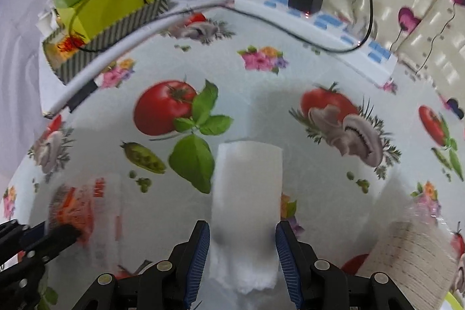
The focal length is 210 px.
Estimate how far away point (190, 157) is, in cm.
16.1
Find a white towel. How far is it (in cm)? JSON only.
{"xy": [248, 172], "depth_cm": 13.5}
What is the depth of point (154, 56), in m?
0.207
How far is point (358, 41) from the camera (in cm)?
19.2
